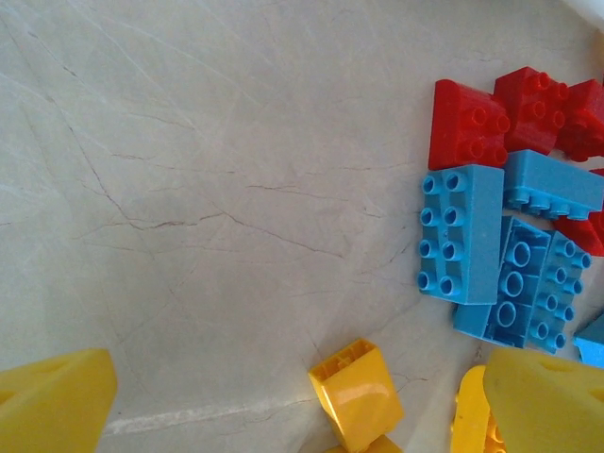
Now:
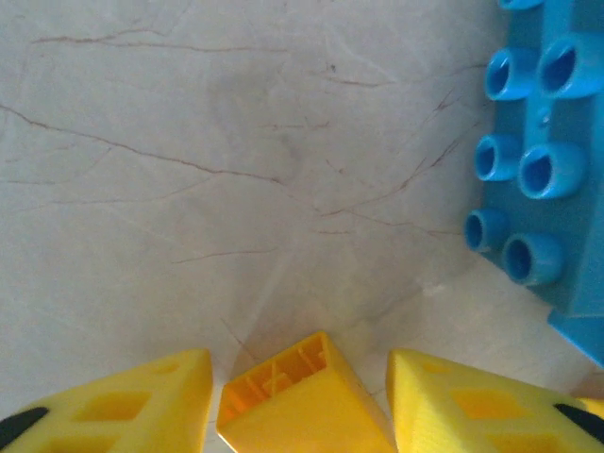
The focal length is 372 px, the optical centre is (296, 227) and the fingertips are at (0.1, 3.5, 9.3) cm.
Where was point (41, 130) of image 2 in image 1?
[240, 226]
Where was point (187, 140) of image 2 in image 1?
[304, 234]
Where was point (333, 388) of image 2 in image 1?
[374, 358]
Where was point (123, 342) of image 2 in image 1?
[253, 346]
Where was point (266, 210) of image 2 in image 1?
[334, 270]
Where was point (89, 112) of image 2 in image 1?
[264, 219]
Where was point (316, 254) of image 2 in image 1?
[354, 293]
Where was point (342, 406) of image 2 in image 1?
[379, 368]
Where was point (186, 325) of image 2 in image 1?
[289, 334]
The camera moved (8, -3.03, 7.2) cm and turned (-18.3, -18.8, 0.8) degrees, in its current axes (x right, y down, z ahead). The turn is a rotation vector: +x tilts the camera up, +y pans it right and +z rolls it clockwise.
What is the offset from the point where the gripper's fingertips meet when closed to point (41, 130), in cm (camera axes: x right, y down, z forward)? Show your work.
Match in image 1: (240, 226)
Lens distortion: small
With the camera's turn undone = (240, 226) rotated by (18.3, 18.8, -0.8) degrees = (364, 101)
Shift in x = 364 - 41 = 323 px
Pixels from centre = 364 - 296 = 68 px
Depth = (focal length * move right - pixels from centre * move ahead) / shift = (372 * 8 - 68 * 7.2) / 323 = (2976 - 489.6) / 323 = 2486.4 / 323 = 7.7 cm
Right of the camera = (x - centre x) * depth / focal length = (41 - 296) * 7.7 / 372 = -5.3 cm
Down from the camera = (y - centre y) * depth / focal length = (130 - 227) * 7.7 / 372 = -2.0 cm
Offset = (right, down, depth) - fingertips = (-5.3, -2.0, 7.7) - (0.1, 3.5, 9.3) = (-5.4, -5.5, -1.6) cm
Between the fingers? no
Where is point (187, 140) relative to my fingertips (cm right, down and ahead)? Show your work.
Match in image 1: (304, 234)
Lens distortion: small
With the camera's turn undone = (304, 234) rotated by (18.3, 18.8, -0.8) degrees = (436, 106)
Shift in x = 436 - 187 = 249 px
Pixels from centre = 436 - 296 = 140 px
Depth = (focal length * move right - pixels from centre * move ahead) / shift = (372 * 8 - 140 * 7.2) / 249 = (2976 - 1008) / 249 = 1968 / 249 = 7.9 cm
Right of the camera = (x - centre x) * depth / focal length = (187 - 296) * 7.9 / 372 = -2.3 cm
Down from the camera = (y - centre y) * depth / focal length = (140 - 227) * 7.9 / 372 = -1.8 cm
Offset = (right, down, depth) - fingertips = (-2.3, -1.8, 7.9) - (0.1, 3.5, 9.3) = (-2.4, -5.3, -1.4) cm
Between the fingers? no
